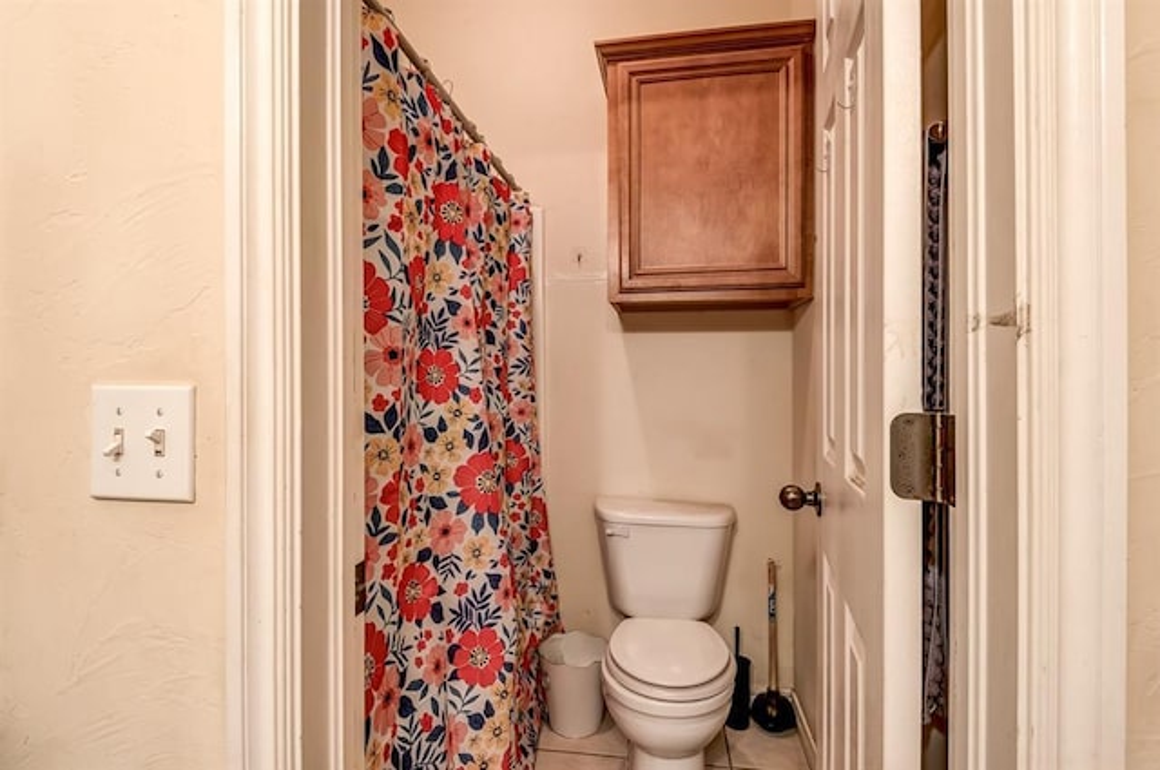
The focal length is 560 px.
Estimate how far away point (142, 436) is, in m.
0.54
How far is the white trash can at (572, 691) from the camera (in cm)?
180.5
